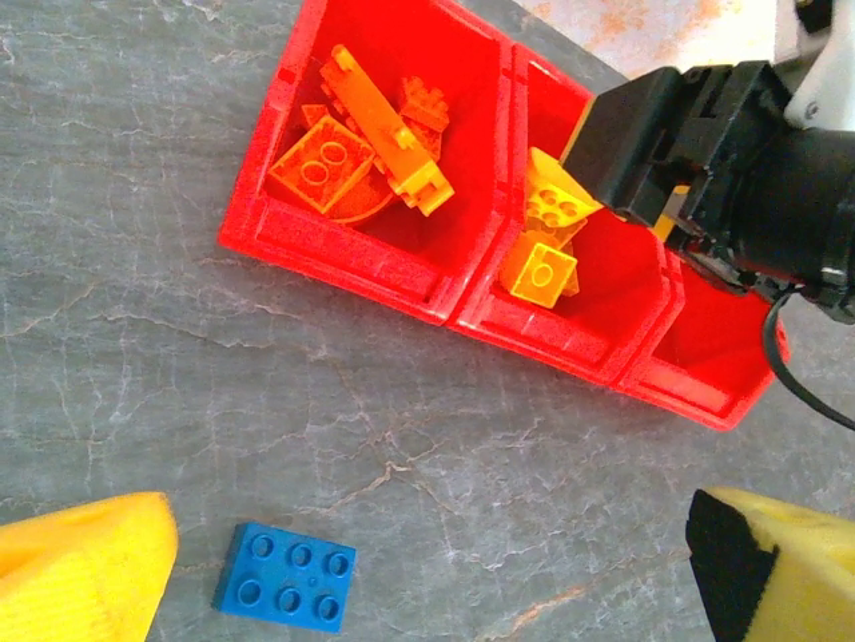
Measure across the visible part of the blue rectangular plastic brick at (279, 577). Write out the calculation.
Actual size ≈ 5.0 cm
Endpoints: (225, 564), (347, 594)
Apparent size = √((347 − 225)² + (594 − 564)²) = 126 px
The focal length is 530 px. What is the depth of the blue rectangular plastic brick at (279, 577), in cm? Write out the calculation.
Depth = focal length × actual size / apparent size = 530 × 5.0 / 126 = 21.0 cm
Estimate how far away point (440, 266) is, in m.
0.282
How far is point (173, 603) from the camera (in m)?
0.197
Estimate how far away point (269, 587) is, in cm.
19.8
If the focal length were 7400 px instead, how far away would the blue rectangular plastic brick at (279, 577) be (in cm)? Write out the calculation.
Depth = focal length × actual size / apparent size = 7400 × 5.0 / 126 = 293.7 cm
